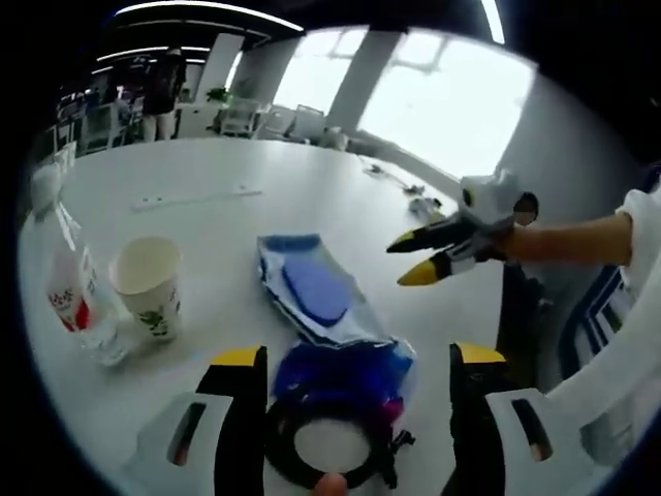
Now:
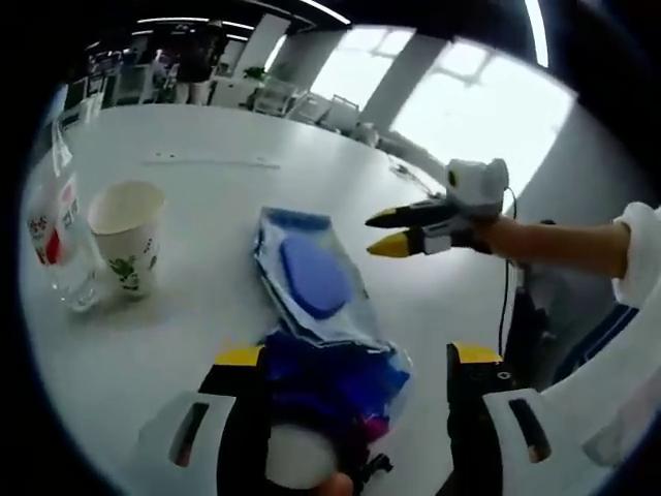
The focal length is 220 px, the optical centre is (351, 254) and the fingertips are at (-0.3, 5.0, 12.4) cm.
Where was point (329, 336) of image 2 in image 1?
[342, 339]
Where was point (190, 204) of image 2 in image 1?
[190, 245]
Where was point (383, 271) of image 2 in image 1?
[378, 273]
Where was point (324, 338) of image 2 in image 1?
[339, 341]
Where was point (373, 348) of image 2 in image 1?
[378, 343]
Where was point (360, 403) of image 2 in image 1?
[375, 390]
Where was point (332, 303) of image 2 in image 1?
[337, 311]
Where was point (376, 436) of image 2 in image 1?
[395, 416]
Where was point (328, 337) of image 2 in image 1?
[342, 340]
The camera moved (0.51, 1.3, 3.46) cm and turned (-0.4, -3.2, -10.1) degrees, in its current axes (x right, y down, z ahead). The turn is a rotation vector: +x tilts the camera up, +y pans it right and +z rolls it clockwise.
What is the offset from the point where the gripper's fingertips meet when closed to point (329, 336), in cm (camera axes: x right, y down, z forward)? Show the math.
In image 1: (342, 339)
Lens distortion: small
Corrected for the turn = (342, 339) rotated by (0.4, 3.2, 10.1) degrees = (340, 335)
Disparity in x = 340 - 329 = 11 px
Pixels from centre = 340 - 351 = -11 px
Depth = (focal length * move right - pixels from centre * move ahead) / disparity = (220 * 0.51 - (-11) * 3.46) / 11 = (112.2 - (-38.06)) / 11 = 150.26 / 11 = 13.7 cm
Right of the camera ≈ -1.5 cm
Down from the camera ≈ 5.4 cm
Offset = (right, down, depth) - fingertips = (-1.5, 5.4, 13.7) - (-0.3, 5.0, 12.4) = (-1.2, 0.4, 1.3) cm
Between the fingers? maybe
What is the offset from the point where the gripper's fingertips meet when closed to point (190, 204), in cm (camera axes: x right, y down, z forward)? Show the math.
In image 1: (190, 245)
Lens distortion: too large to triangulate
Estimated depth ≈ 22.9 cm
Right of the camera ≈ -21.6 cm
Down from the camera ≈ -6.8 cm
Offset = (right, down, depth) - fingertips = (-21.6, -6.8, 22.9) - (-0.3, 5.0, 12.4) = (-21.3, -11.8, 10.5) cm
Between the fingers? no
